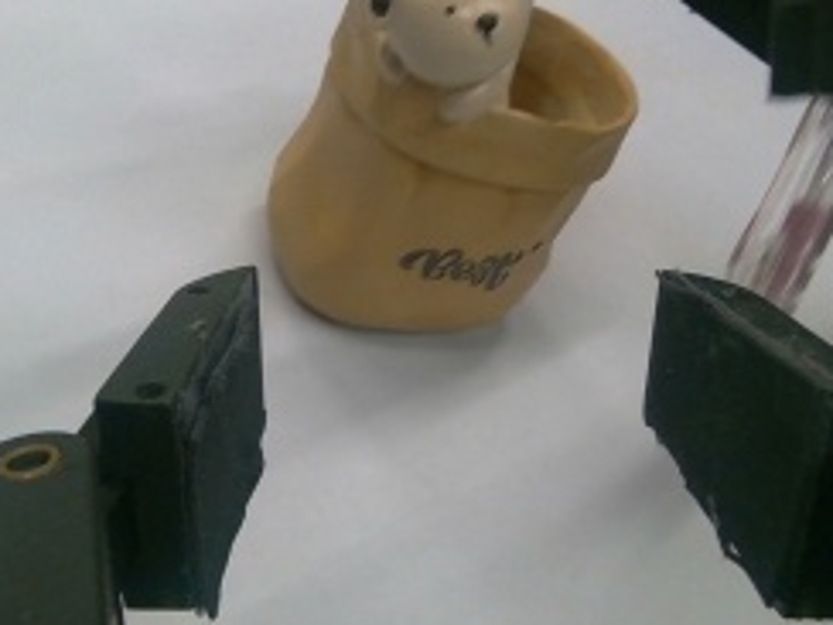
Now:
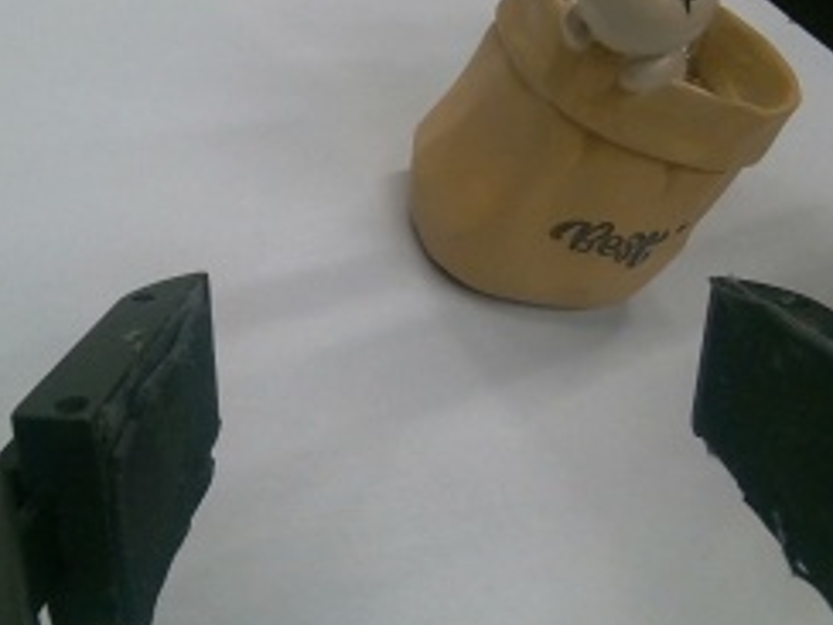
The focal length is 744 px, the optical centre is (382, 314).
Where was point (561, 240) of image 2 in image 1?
[412, 270]
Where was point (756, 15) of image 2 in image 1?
[655, 8]
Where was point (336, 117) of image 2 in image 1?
[201, 152]
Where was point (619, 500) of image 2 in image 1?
[486, 528]
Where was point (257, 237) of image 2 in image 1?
[108, 288]
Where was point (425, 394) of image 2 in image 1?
[282, 437]
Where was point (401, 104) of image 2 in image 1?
[273, 132]
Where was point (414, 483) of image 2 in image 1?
[266, 533]
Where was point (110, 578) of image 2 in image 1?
on the gripper
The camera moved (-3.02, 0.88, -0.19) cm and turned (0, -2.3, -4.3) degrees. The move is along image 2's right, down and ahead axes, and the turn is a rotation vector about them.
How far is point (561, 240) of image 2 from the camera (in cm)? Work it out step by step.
Same point in image 1: (412, 270)
Lens distortion: small
Corrected for the turn = (412, 270) rotated by (0, 2.3, 4.3) degrees = (445, 273)
Disparity in x = 445 - 561 = -116 px
Pixels from centre = 445 - 382 = 63 px
Depth = (focal length * move right - pixels from centre * move ahead) / disparity = (744 * (-3.02) - 63 * (-0.19)) / (-116) = (-2246.88 - (-11.97)) / (-116) = -2234.91 / (-116) = 19.3 cm
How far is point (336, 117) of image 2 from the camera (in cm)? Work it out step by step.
Same point in image 1: (201, 152)
Lens distortion: small
Corrected for the turn = (201, 152) rotated by (0, 2.3, 4.3) degrees = (245, 141)
Disparity in x = 245 - 336 = -91 px
Pixels from centre = 245 - 382 = -137 px
Depth = (focal length * move right - pixels from centre * move ahead) / disparity = (744 * (-3.02) - (-137) * (-0.19)) / (-91) = (-2246.88 - 26.03) / (-91) = -2272.91 / (-91) = 25.0 cm
